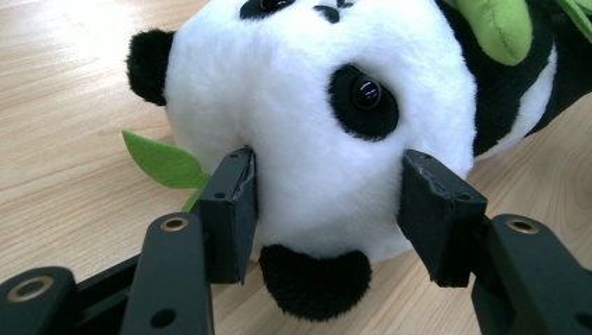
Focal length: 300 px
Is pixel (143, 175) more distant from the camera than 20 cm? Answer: No
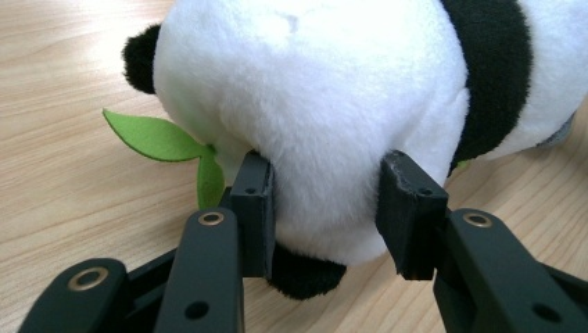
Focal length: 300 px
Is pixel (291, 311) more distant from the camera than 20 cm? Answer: No
